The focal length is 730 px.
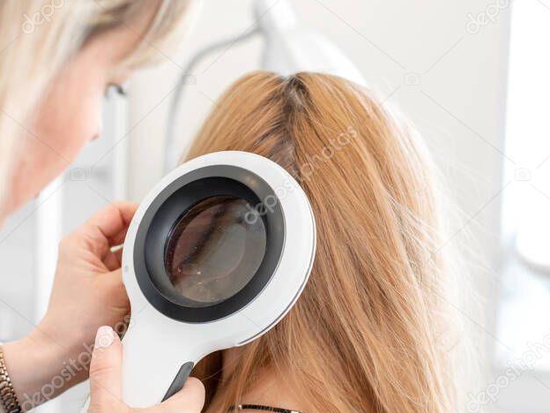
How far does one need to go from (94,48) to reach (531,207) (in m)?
0.93

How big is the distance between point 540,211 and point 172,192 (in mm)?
1010

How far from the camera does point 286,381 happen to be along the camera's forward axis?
680mm

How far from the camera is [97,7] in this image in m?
0.79

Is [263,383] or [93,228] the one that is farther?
[93,228]

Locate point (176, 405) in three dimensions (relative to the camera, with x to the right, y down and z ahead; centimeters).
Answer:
(-8, 16, 58)

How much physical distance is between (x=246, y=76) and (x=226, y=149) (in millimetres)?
99

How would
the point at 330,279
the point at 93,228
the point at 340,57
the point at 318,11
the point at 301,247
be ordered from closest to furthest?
the point at 301,247 < the point at 330,279 < the point at 93,228 < the point at 340,57 < the point at 318,11

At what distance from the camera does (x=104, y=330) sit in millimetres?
611

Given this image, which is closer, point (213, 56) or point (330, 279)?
point (330, 279)

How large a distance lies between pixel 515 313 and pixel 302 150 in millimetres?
918

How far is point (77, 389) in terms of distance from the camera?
5.95 ft

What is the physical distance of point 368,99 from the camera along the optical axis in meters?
0.74

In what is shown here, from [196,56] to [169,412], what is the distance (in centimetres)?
107

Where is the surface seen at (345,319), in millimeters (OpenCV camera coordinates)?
(66, 105, 682)

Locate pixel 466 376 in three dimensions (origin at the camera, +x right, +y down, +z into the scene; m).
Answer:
(0.31, 0.27, 1.17)

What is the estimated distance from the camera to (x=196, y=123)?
5.57ft

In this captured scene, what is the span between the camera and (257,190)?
1.93 ft

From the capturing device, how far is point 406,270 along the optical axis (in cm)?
70

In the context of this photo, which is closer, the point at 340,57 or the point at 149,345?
the point at 149,345

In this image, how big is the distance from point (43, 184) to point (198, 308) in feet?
2.01

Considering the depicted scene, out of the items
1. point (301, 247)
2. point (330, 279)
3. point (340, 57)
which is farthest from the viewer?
point (340, 57)

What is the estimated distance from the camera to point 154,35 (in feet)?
2.81
